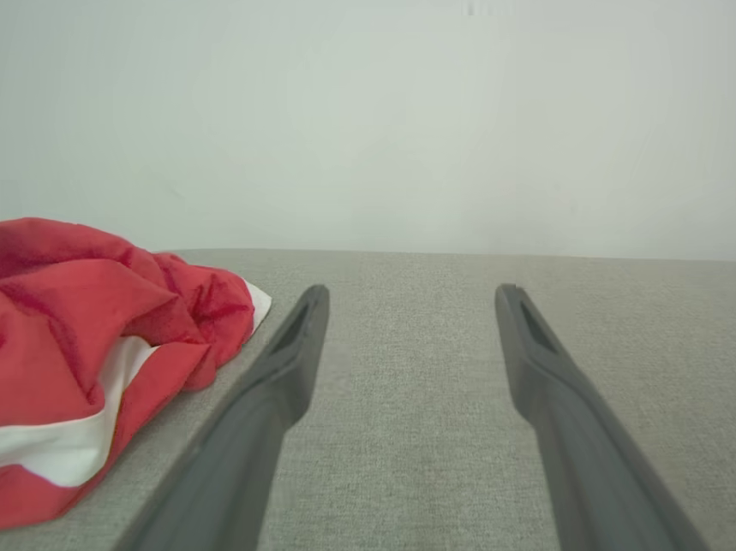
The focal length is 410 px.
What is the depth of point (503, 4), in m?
0.48
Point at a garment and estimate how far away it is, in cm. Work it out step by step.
Pixel: (73, 325)
Edges: (64, 223), (64, 512)
Apparent size = 512 - 223 = 289 px
Actual size: about 14.7 cm
Distance = focal length * actual size / apparent size = 410 * 14.7 / 289 = 20.9 cm
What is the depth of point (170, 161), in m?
0.55
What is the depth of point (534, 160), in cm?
56.5
